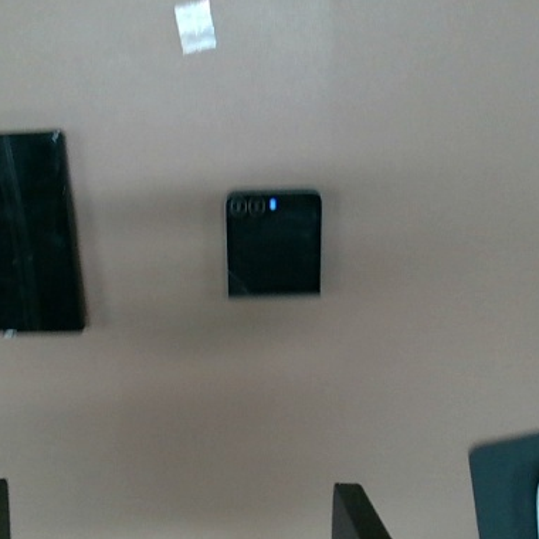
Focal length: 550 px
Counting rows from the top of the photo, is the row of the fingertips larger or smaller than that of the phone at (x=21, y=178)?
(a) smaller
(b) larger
b
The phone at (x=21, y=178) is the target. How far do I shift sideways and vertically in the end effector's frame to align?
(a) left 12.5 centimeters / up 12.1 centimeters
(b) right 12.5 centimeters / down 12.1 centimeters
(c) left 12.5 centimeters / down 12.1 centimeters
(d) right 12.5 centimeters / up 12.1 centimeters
a
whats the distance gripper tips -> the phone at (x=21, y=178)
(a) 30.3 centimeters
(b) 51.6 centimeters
a
